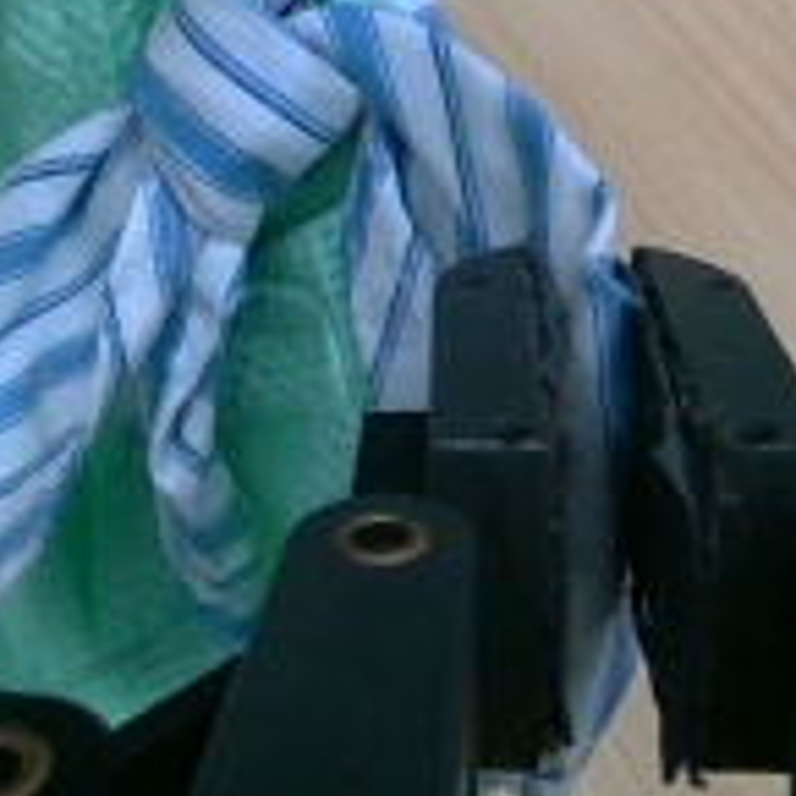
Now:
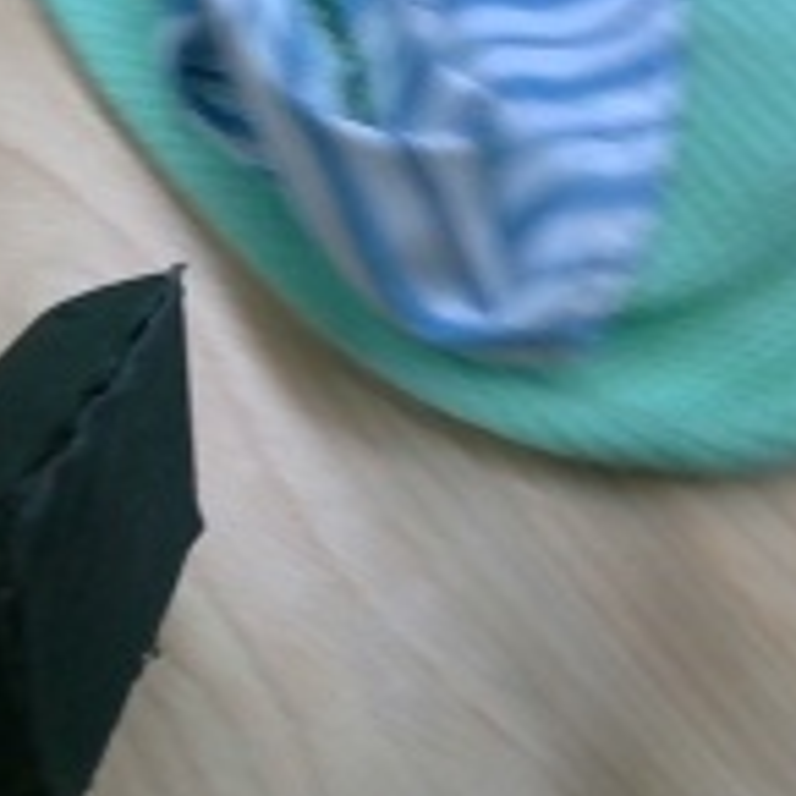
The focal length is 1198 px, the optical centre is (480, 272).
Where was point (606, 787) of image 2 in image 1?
out of view
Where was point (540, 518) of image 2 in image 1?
out of view
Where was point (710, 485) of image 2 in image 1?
out of view
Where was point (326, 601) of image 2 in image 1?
out of view
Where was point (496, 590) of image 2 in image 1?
out of view
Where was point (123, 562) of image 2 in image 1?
on the gripper
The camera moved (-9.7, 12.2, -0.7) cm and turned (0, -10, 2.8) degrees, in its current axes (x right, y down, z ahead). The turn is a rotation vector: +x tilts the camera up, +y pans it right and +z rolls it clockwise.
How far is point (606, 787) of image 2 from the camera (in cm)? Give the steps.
In image 1: out of view, so can't triangulate
Estimated depth: about 12.5 cm
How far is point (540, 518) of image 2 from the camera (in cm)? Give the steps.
In image 1: out of view, so can't triangulate
Estimated depth: about 13.7 cm
